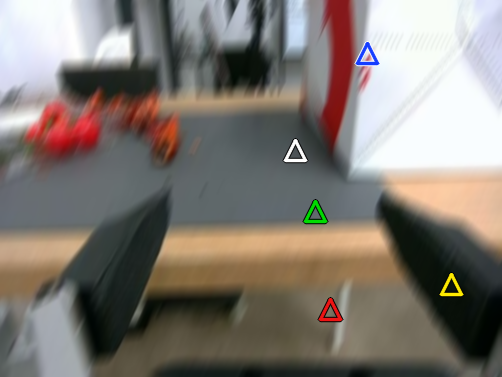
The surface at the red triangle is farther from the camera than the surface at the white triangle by 864 millimetres.
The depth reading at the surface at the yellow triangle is 78 millimetres.
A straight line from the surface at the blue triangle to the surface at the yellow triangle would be 179 millimetres long.
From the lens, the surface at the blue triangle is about 215 millimetres away.
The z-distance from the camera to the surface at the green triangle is 209 millimetres.
